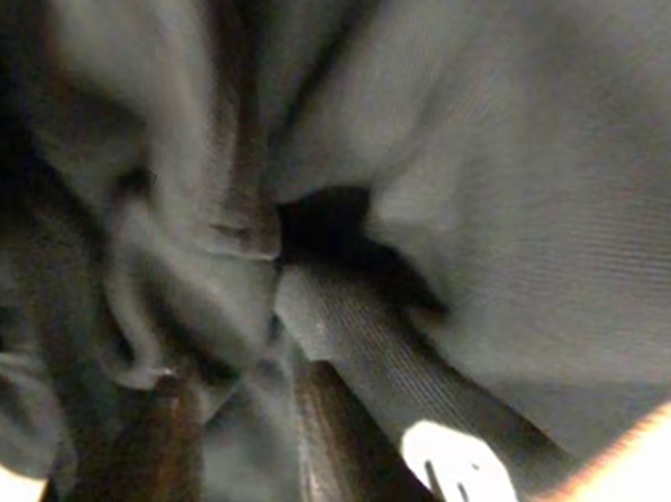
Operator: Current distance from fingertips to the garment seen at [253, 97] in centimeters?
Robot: 5.6cm.
